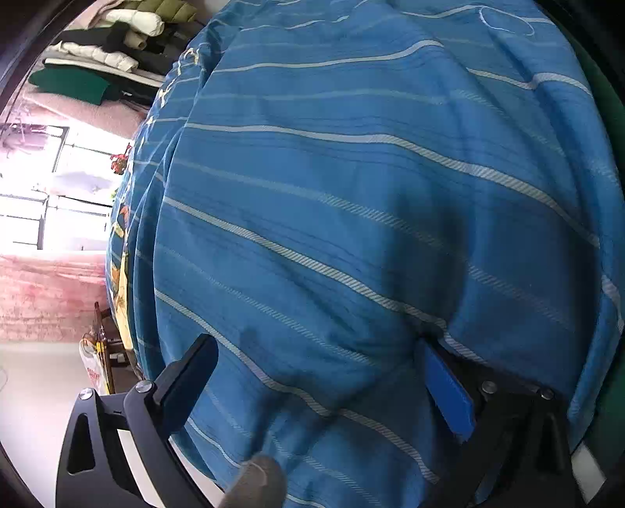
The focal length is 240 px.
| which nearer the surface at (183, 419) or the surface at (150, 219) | The surface at (183, 419) |
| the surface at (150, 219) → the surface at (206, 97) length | 4.5 inches |
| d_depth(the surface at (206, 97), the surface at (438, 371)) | 2.9 inches |
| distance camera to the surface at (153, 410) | 2.2 inches |
